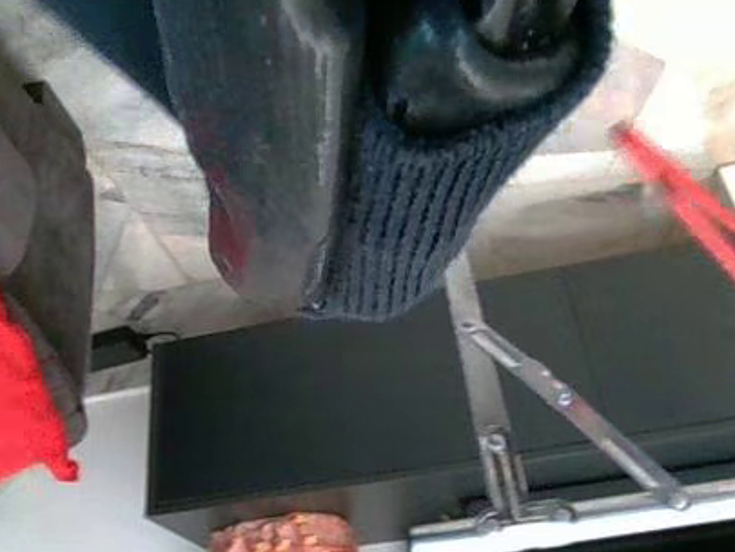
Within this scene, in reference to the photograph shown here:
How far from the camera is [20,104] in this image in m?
0.99

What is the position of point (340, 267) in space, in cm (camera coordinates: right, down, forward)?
(-0.3, -0.1, 7.9)

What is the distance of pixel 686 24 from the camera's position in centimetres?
120.5

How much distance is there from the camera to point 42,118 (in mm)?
1056

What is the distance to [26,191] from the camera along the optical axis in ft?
2.86

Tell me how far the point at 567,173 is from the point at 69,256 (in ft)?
3.04

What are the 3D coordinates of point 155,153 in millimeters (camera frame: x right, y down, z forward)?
(-375, -215, 1274)

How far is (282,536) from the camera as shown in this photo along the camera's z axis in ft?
3.96

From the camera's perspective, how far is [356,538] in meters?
1.39

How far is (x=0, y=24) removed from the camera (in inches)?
40.59

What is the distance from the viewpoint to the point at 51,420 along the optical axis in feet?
2.54

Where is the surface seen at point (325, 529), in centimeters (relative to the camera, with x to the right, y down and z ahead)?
(-7.3, 43.9, 122.4)

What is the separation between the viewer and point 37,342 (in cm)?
81.9
